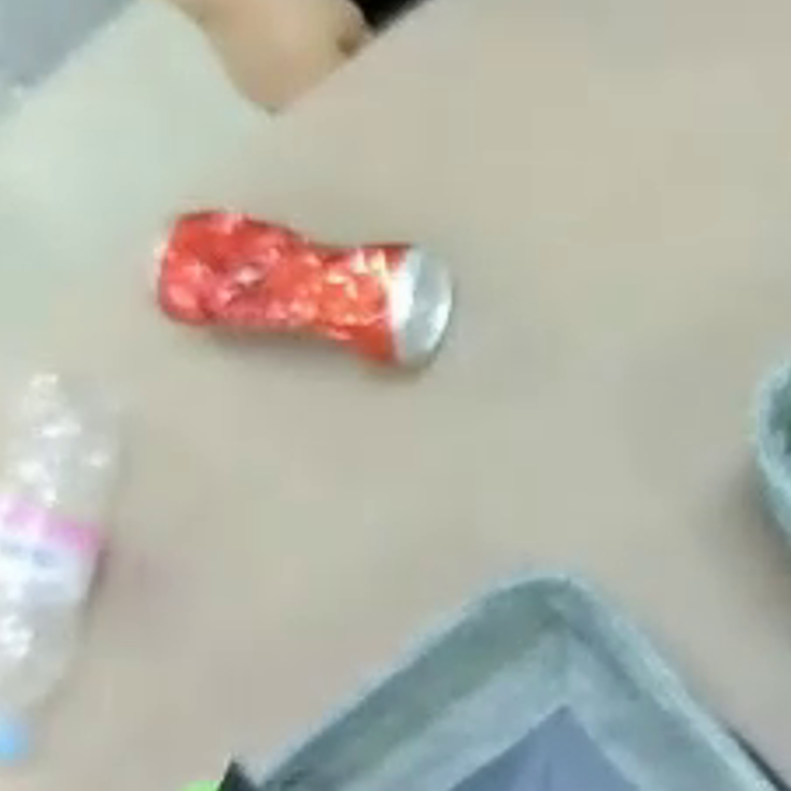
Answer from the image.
the red can at pixel (x=232, y=271) longest visible dimension (inches) = 5.2
gripper opening for the red can at pixel (x=232, y=271) (inches) = 1.6
the bottle at pixel (x=29, y=551) → the red can at pixel (x=232, y=271) length (inches) = 5.8
